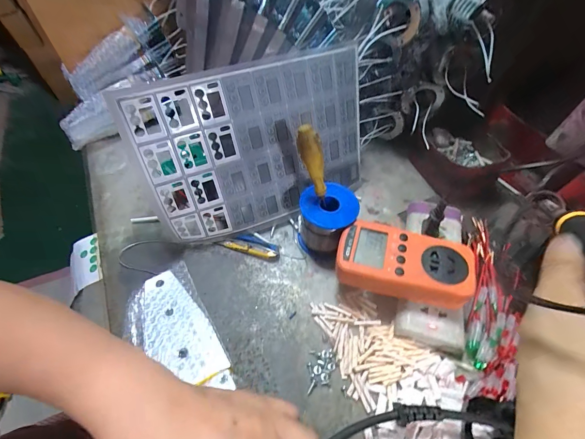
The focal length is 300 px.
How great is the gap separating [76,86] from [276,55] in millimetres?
367

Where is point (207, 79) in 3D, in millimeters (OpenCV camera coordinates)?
(-82, -135, 291)

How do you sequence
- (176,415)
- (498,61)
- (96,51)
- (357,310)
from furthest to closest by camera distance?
(96,51) > (498,61) > (357,310) > (176,415)

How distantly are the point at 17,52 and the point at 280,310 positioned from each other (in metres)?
2.20

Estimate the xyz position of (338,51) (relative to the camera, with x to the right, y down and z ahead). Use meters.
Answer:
(0.052, -0.188, 0.337)

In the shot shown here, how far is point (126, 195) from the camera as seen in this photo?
1.346 ft

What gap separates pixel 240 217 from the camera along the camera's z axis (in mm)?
360

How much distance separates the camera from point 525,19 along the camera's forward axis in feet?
1.25

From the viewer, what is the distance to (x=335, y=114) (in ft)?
1.19

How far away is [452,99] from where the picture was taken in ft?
1.41

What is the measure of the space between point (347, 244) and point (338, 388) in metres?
0.13

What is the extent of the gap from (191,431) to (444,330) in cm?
23.1

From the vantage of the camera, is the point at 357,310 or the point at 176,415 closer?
the point at 176,415

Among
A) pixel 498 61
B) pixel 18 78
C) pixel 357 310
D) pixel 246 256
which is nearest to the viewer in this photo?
pixel 357 310

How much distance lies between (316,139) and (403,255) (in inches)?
5.57

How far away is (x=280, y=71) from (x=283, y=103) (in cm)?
3.2

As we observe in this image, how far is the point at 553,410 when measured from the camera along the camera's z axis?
146 millimetres

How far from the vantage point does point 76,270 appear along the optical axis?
358 millimetres

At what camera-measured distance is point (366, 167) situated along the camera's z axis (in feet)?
1.53

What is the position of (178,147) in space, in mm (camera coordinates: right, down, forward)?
(-114, -73, 302)

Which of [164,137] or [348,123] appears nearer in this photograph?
[164,137]

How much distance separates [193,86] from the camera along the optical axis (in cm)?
29.0

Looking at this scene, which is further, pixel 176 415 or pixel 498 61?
pixel 498 61
